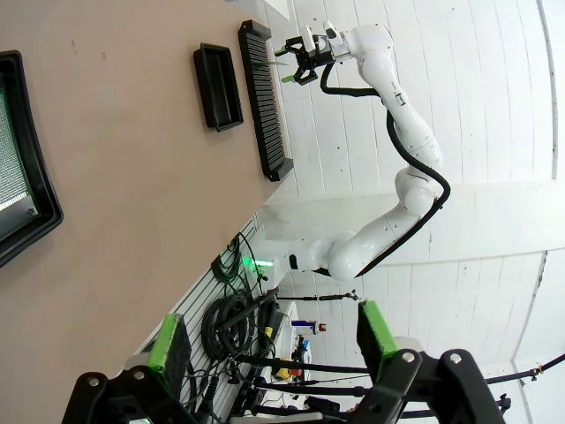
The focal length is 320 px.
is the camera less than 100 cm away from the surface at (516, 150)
No
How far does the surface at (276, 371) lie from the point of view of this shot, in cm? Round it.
Approximately 114 cm
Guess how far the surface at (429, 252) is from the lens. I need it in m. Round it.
Approximately 2.08 m
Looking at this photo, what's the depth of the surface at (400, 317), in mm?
Approximately 2368 mm
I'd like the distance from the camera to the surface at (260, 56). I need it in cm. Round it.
Approximately 90 cm
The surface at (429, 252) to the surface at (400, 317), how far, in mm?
Approximately 639 mm
